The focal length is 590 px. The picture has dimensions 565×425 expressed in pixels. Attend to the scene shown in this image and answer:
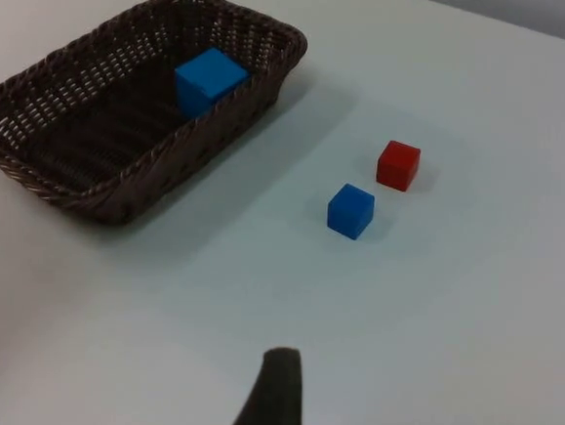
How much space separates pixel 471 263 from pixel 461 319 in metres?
0.056

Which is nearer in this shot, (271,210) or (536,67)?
(271,210)

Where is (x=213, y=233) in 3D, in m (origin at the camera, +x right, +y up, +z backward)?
(-0.059, -0.018, -0.506)

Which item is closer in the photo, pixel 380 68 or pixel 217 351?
pixel 217 351

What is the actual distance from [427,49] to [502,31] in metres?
0.095

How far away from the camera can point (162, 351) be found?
430 mm

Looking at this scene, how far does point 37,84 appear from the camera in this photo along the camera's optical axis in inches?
22.01

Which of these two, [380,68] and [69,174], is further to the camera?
[380,68]

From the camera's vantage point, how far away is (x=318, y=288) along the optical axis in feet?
1.527

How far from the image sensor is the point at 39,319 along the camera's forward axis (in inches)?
17.71

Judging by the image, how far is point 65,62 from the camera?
0.573 m

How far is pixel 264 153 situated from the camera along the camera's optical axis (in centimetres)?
57.3

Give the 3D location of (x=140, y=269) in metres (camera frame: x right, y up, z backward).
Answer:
(-0.116, -0.046, -0.481)

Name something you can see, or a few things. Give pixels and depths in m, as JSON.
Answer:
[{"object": "small blue block", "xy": [350, 212], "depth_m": 0.484}]

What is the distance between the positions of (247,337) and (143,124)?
26.0 cm

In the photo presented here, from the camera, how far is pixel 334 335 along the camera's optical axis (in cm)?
43.7

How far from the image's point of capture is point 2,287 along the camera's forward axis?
0.470 meters

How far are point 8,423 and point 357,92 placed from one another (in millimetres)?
445
